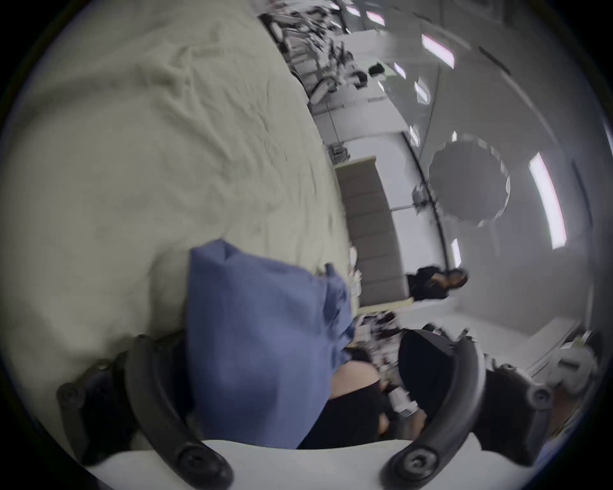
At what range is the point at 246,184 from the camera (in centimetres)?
14.3

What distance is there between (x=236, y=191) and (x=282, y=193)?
0.323 feet

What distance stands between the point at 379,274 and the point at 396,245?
0.236 metres

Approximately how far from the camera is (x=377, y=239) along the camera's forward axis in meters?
1.207

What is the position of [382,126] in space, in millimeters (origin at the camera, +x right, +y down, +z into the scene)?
(1250, -1990, 2423)

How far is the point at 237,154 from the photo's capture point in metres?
0.134

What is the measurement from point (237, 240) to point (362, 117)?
3.523 meters

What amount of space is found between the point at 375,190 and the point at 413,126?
9587mm

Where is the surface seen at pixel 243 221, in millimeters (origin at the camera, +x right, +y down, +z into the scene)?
(-48, -18, 131)

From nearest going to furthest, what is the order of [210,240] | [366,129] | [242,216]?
1. [210,240]
2. [242,216]
3. [366,129]

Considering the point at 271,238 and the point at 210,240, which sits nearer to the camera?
the point at 210,240

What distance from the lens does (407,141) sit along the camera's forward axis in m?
7.227

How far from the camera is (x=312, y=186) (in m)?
0.411

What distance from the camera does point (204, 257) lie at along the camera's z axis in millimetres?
87

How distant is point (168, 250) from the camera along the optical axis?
0.218ft

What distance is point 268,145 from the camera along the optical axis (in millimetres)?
201

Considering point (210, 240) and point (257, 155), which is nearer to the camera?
point (210, 240)

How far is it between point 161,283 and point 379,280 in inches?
48.53

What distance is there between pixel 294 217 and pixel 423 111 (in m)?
9.874

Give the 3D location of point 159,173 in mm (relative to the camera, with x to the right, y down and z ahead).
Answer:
(-71, -35, 64)

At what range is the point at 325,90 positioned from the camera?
195.5 centimetres

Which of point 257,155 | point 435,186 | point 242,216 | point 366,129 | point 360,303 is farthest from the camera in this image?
point 366,129

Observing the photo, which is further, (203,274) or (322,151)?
(322,151)
